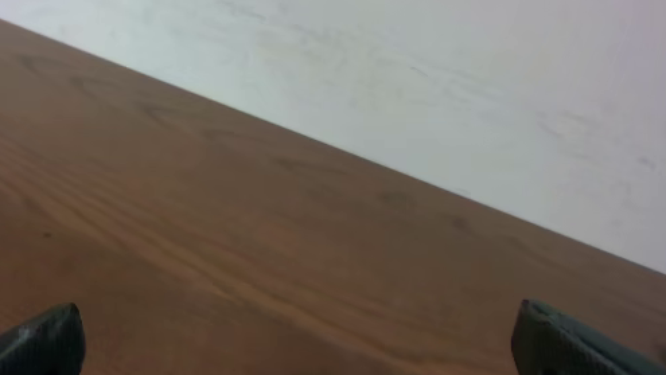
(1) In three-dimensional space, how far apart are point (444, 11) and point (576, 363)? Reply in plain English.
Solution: Approximately 52.6 cm.
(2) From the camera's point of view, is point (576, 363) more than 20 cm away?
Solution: No
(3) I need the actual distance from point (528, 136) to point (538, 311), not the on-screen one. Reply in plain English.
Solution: My estimate is 53.2 cm.
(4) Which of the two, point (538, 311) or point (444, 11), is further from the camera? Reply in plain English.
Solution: Probably point (444, 11).
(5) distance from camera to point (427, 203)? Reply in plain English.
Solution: Around 57.3 cm.
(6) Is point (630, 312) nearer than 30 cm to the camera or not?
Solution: No
